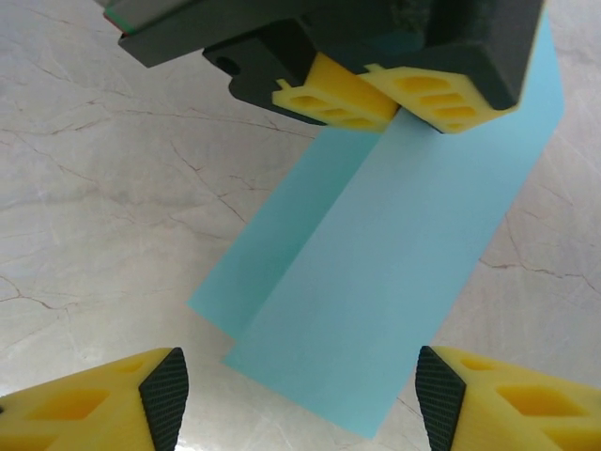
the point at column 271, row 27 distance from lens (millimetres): 76
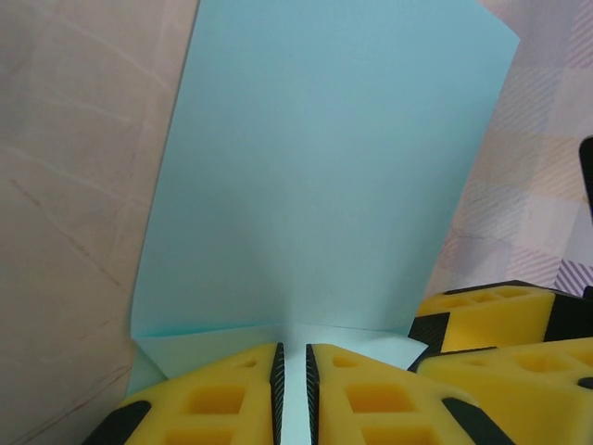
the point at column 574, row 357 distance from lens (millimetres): 92
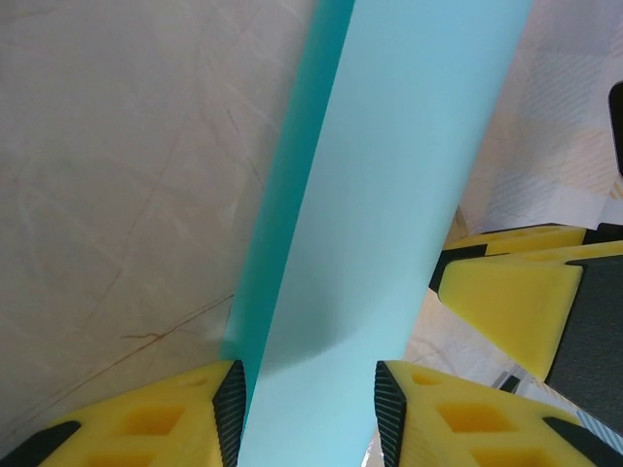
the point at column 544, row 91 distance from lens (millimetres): 175
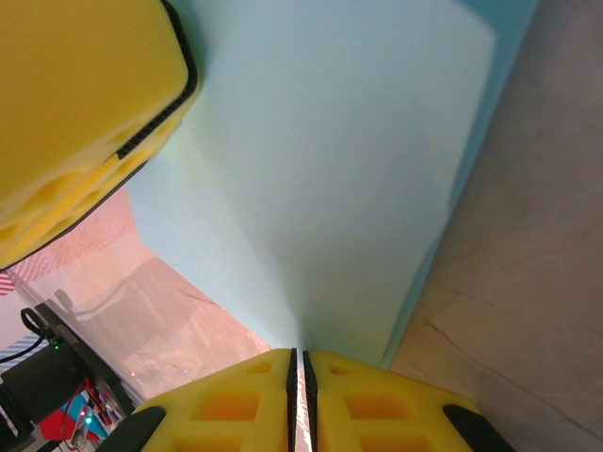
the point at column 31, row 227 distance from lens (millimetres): 68
